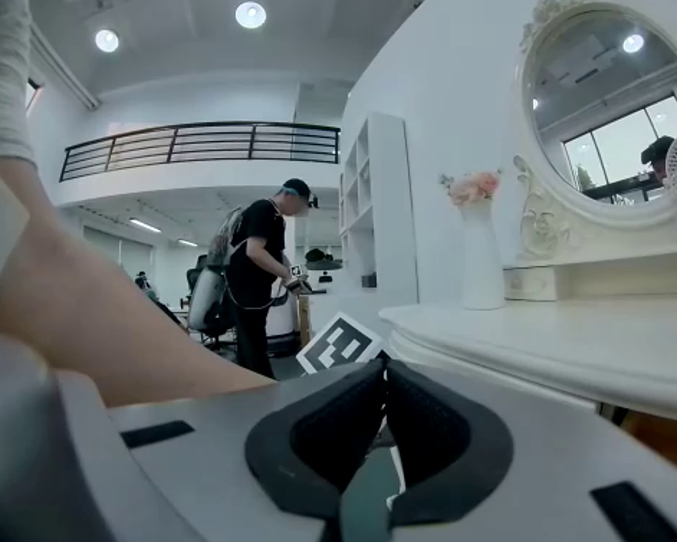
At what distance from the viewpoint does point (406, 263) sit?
1.184m

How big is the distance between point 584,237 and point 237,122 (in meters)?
4.636

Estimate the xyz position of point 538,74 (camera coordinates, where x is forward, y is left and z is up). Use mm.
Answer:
(314, -564, 592)

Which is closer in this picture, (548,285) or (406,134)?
(548,285)

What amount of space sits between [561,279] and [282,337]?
2.646 meters

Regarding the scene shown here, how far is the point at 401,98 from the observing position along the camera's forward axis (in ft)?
3.883

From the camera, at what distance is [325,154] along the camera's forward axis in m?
3.510

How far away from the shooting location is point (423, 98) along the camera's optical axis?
3.077 feet

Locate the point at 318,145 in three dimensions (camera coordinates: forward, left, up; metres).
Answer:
(3.498, 0.422, 2.183)

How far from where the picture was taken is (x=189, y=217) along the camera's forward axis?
182.29 inches

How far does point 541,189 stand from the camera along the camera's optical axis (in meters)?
0.391

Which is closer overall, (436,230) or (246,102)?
(436,230)

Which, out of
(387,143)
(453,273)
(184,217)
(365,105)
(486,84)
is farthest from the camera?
(184,217)

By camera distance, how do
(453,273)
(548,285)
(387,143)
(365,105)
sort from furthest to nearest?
(365,105), (387,143), (453,273), (548,285)

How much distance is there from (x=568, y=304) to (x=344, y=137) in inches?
133.13

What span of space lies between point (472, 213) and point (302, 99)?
482.6 cm

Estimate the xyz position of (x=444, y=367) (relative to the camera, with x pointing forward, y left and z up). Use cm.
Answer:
(26.7, -14.3, -13.9)

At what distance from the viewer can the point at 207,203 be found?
155.46 inches

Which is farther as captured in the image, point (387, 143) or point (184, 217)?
point (184, 217)

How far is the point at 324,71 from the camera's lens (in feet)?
11.086

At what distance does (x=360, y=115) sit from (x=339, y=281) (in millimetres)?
1995

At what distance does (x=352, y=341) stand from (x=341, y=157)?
140.29 inches

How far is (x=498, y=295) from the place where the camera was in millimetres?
363
